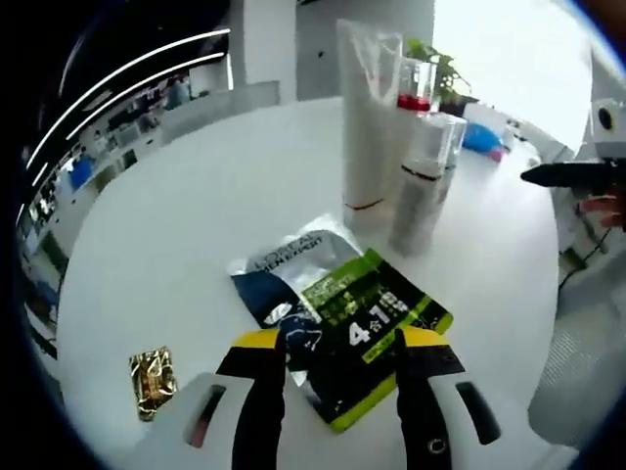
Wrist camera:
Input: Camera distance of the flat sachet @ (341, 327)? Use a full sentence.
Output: The depth at the flat sachet @ (341, 327) is 5.2 inches.
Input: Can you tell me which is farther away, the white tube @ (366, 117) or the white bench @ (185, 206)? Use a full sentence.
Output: As for the white tube @ (366, 117) and the white bench @ (185, 206), the farther away is the white bench.
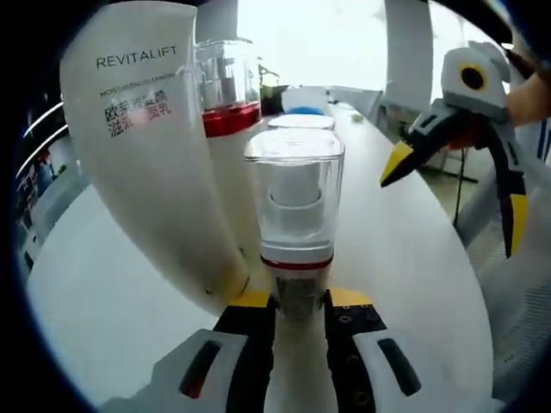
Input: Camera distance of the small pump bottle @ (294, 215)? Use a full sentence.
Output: The depth at the small pump bottle @ (294, 215) is 2.3 inches.
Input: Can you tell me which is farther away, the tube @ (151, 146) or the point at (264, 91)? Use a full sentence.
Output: As for the tube @ (151, 146) and the point at (264, 91), the farther away is the point at (264, 91).
